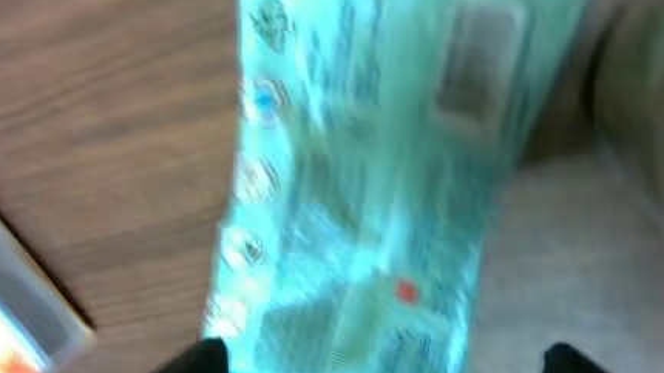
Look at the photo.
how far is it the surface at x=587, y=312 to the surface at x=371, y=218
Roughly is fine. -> About 7cm, straight-line.
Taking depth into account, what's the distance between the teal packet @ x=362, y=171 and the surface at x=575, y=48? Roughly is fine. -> Straight line: 6cm.
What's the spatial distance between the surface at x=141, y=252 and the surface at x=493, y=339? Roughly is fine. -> The distance is about 12cm.
